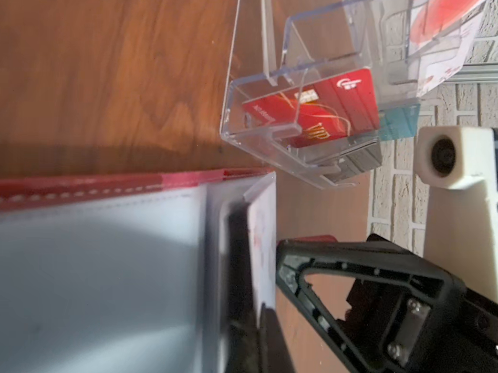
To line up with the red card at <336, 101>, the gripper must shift right.
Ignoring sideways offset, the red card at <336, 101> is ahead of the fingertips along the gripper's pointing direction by 76 mm.
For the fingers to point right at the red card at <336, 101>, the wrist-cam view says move up.
